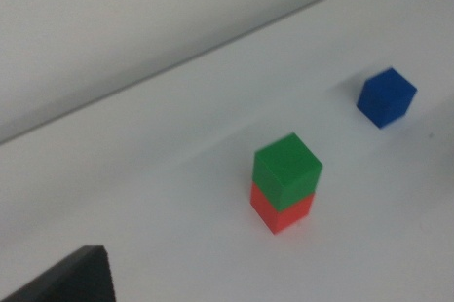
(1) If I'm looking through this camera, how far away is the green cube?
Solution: 42.7 cm
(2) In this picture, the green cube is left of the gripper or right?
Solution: right
